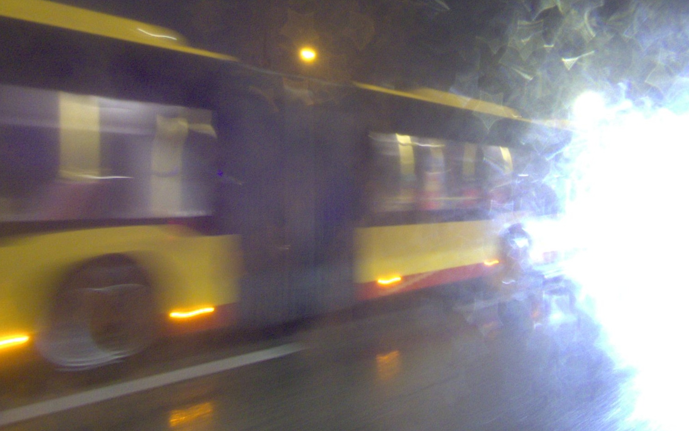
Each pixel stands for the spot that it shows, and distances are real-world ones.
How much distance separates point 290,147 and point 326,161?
1.60 ft

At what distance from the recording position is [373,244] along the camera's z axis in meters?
5.55

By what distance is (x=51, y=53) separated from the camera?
361 centimetres

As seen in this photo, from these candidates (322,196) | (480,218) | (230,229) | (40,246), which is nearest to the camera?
(40,246)

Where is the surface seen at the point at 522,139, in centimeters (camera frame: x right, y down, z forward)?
(307, -124, 760)

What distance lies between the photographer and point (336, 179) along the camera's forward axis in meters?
5.21

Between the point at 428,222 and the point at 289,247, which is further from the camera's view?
the point at 428,222

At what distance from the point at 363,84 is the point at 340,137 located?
2.34 feet

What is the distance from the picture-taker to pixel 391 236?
18.8 ft

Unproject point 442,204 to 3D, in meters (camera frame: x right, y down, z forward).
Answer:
(1.62, -0.18, 7.44)

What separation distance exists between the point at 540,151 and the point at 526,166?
1.25m

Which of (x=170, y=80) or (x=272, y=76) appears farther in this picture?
(x=272, y=76)

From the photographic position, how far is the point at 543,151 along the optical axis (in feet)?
25.7

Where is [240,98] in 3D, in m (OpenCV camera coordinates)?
(-1.02, -1.11, 4.51)

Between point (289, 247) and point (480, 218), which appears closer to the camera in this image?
point (289, 247)

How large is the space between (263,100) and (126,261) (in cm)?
192

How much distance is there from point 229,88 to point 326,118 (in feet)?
3.80

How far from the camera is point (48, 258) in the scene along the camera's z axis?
11.9ft

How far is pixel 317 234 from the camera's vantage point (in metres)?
5.10

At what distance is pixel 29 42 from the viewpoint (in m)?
3.53

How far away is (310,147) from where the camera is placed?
16.4 ft

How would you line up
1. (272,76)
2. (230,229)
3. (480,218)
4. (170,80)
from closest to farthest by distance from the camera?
(170,80), (230,229), (272,76), (480,218)

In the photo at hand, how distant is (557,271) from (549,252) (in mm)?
1282
